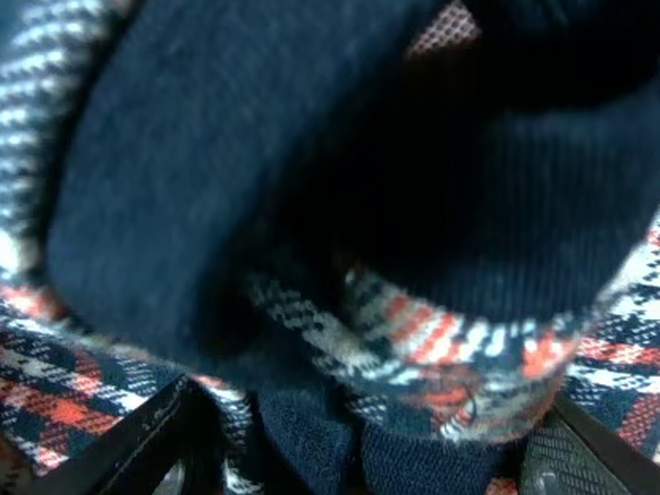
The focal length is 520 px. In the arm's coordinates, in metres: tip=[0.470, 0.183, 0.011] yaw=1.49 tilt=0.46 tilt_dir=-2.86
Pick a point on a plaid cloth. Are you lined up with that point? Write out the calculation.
Plaid cloth: at (0, 386)
Spot straight below the gripper: (369, 397)
Gap right in the picture ~ -0.087 m
Gap up in the picture ~ -0.006 m (as if seen from straight overhead; perspective puts the point's pixel above the landing spot)
Picture right, in the arm's axes = (cos(yaw), sin(yaw)) = (cos(1.49), sin(1.49)) = (0.081, 0.997)
Picture up, in the arm's axes = (-sin(yaw), cos(yaw)) = (-0.997, 0.081)
Move = gap right * picture right + gap up * picture up = -0.087 * (0.081, 0.997) + (-0.006) * (-0.997, 0.081) = (-0.001, -0.087) m
Goal = tip + move = (0.470, 0.183) + (-0.001, -0.087) = (0.469, 0.096) m
Length of the move = sqrt((-0.001)**2 + (-0.087)**2) = 0.087 m
Lined up (within 0.02 m)? 0.087 >= 0.02, so no
